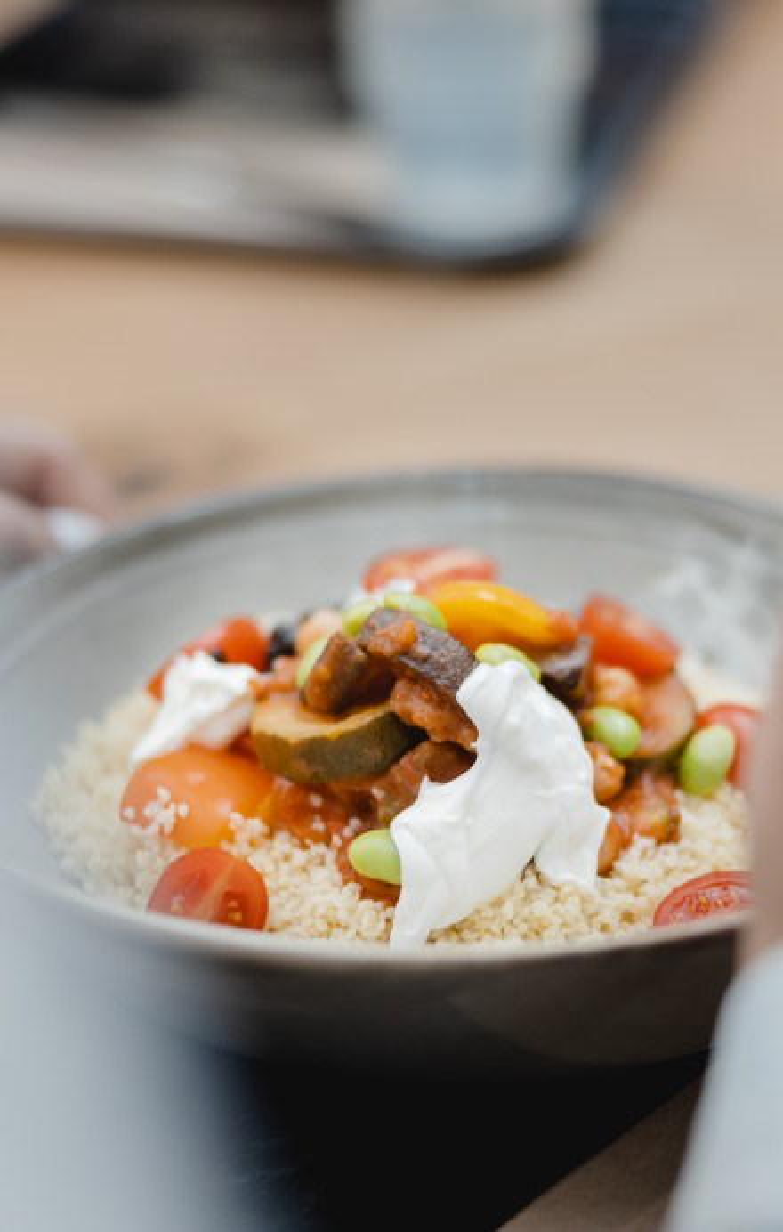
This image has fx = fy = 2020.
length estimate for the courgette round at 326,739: 3.4 cm
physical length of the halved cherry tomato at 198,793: 3.3 cm
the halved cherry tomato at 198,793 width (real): 2.2 cm
